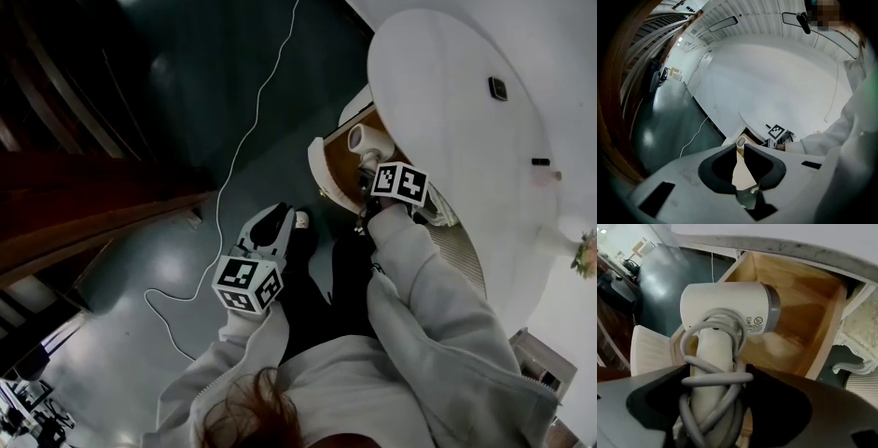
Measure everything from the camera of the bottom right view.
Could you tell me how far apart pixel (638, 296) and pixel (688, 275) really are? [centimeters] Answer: 101.0 centimeters
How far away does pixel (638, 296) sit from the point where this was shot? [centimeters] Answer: 128.8 centimeters
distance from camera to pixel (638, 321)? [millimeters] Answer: 1147 millimeters
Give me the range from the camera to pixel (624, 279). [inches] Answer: 42.3 inches
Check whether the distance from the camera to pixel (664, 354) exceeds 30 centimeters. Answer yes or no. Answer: no
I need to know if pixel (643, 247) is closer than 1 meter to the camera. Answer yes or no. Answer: no
